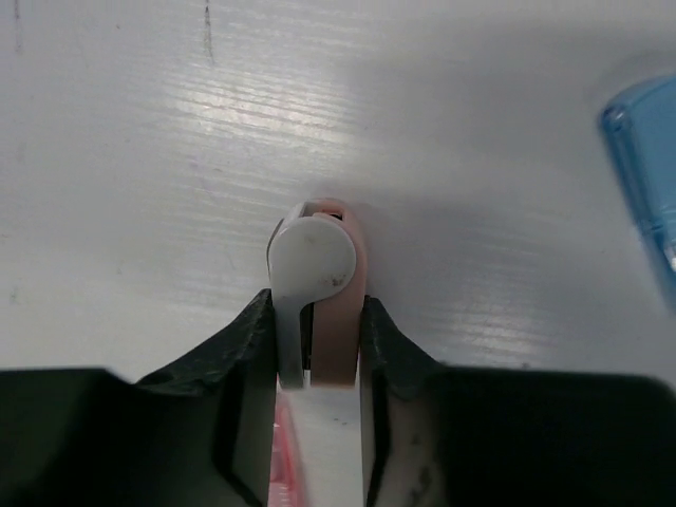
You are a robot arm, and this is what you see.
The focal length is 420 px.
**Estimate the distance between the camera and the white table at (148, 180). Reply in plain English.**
Along the camera's viewing axis, the white table at (148, 180) is 145mm out.

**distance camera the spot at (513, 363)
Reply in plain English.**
From the lens, the spot at (513, 363) is about 155mm away.

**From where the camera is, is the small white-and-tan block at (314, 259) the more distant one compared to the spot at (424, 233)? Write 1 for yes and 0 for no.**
0

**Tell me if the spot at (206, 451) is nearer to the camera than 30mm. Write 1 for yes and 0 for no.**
0

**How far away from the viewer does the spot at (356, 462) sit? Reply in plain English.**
The spot at (356, 462) is at a depth of 177mm.

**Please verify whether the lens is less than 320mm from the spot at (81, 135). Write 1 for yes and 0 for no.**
1

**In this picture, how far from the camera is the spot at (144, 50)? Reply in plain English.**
The distance from the camera to the spot at (144, 50) is 132mm.

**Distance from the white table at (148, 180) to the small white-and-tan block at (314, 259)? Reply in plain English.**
Taking depth into account, the small white-and-tan block at (314, 259) and the white table at (148, 180) are 73mm apart.

